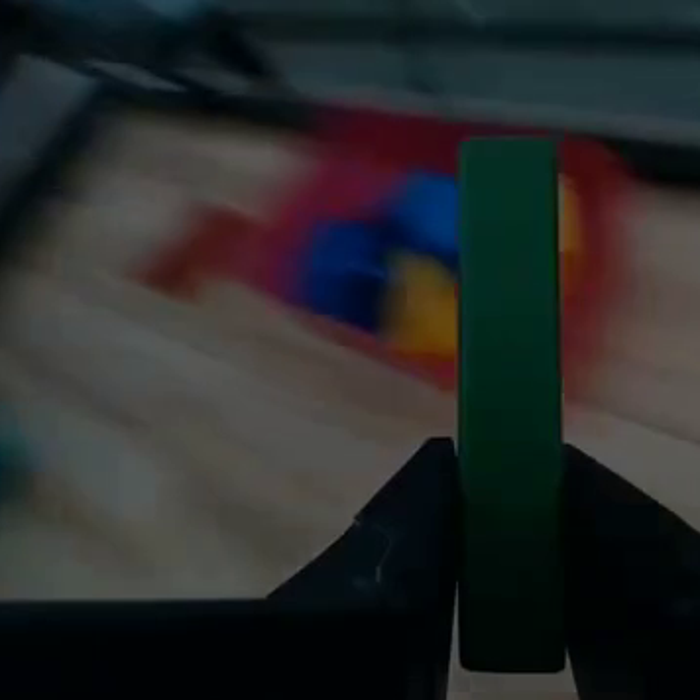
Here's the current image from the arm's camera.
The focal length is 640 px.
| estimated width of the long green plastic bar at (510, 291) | 1.4 cm |
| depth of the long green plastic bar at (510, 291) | 9.3 cm |
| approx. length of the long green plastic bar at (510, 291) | 7.6 cm |
